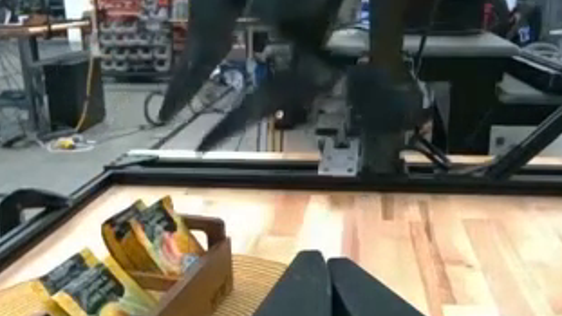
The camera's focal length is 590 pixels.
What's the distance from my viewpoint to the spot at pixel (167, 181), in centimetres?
78.0
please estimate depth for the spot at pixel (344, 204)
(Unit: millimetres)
685
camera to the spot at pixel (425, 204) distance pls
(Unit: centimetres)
67.8
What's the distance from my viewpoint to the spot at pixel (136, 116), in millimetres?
4293
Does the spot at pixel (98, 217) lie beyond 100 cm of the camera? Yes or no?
no
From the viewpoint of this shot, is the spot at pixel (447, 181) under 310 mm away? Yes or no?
no
